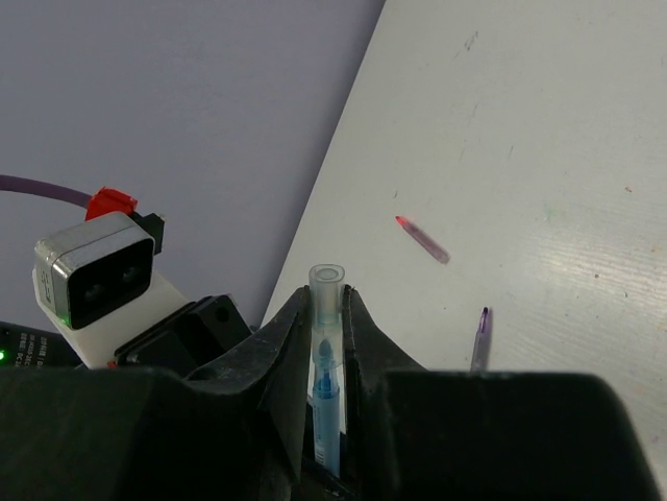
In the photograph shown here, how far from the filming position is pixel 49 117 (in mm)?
532

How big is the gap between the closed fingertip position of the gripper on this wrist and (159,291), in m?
0.113

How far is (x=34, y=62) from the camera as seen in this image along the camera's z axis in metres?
0.511

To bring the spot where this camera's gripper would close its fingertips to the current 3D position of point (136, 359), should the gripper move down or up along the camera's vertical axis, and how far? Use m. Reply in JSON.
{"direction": "down", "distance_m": 0.030}

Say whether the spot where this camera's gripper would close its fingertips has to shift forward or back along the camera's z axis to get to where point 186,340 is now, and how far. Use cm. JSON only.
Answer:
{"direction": "forward", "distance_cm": 5.3}

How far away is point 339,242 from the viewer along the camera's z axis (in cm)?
63.2

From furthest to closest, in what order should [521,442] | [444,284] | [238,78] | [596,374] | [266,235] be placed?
[266,235] > [238,78] > [444,284] > [596,374] > [521,442]

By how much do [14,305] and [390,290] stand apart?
0.515 metres

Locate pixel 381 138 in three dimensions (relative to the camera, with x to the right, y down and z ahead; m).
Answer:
(0.061, -0.166, 0.619)

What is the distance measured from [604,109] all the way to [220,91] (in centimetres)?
52.1

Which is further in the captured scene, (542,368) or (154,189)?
(154,189)

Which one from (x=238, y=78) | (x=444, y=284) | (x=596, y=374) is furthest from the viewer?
(x=238, y=78)

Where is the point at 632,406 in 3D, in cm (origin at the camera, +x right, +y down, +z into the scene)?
(21.1, 11.5, 29.4)

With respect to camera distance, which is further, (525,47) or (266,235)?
(266,235)

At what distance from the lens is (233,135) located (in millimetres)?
666

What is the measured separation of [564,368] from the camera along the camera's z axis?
0.336 metres

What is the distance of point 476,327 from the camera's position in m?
0.410

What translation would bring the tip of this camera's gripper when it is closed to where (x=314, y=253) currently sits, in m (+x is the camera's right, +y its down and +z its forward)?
(-0.040, -0.011, 0.529)

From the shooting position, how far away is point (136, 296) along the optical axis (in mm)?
205

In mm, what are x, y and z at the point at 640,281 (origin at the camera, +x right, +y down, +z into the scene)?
(229, 25, 311)

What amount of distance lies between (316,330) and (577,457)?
0.398 feet

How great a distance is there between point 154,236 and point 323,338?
0.340 ft

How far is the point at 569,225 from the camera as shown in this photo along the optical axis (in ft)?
1.198

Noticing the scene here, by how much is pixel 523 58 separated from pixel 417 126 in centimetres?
15.4

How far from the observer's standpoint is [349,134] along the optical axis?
0.692m

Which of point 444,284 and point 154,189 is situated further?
point 154,189

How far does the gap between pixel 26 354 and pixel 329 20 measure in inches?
26.92
